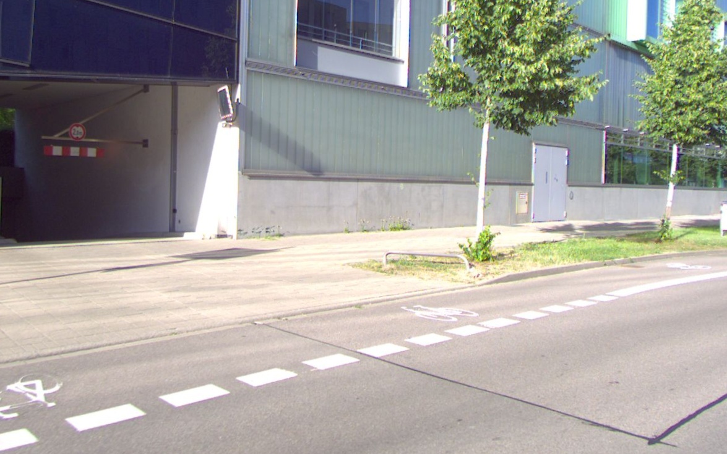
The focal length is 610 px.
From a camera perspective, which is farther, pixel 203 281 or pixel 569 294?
pixel 569 294

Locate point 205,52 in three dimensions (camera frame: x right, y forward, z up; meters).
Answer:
(-3.29, 12.26, 3.48)

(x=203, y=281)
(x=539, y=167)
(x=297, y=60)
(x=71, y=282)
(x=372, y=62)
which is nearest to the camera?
(x=71, y=282)

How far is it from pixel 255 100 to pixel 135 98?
4.51m

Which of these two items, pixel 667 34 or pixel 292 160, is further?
pixel 667 34

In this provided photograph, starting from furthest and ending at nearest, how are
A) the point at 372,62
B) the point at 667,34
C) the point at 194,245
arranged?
the point at 667,34
the point at 372,62
the point at 194,245

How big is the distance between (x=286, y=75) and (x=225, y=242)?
165 inches

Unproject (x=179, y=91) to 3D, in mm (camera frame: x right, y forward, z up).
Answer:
(-4430, 14156, 3131)

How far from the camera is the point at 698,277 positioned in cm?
1197

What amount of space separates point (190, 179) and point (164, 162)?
1.31 metres

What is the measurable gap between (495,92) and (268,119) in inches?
193

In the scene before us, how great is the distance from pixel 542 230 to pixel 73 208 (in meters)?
14.7

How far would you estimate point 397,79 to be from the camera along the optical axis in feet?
55.6

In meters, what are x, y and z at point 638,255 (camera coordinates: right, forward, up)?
(6.10, 14.93, -0.58)

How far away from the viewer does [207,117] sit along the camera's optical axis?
13319mm

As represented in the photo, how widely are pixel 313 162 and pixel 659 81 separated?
10.2 meters

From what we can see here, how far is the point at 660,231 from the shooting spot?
21.0 m

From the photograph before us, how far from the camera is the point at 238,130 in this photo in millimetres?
13072

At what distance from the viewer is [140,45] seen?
36.6ft

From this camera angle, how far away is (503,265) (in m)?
12.0

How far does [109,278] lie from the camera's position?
27.0 ft

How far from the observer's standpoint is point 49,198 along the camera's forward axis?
2079 centimetres

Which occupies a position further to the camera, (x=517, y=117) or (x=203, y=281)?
(x=517, y=117)
